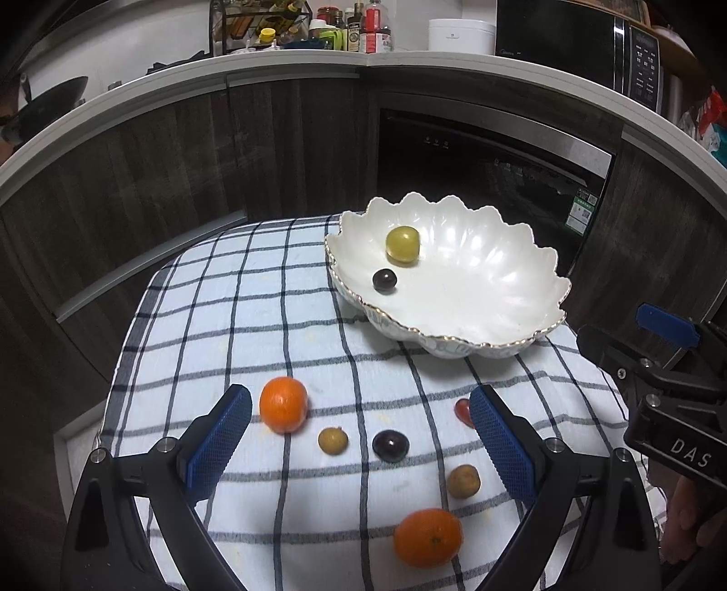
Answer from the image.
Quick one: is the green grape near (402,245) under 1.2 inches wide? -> No
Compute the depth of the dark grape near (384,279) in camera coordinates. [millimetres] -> 314 millimetres
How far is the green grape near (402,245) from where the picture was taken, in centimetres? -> 34.0 centimetres
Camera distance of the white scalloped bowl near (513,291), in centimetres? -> 32.5 centimetres
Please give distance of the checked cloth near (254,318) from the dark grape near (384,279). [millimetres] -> 154 millimetres
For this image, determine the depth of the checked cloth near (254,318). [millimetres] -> 304 millimetres
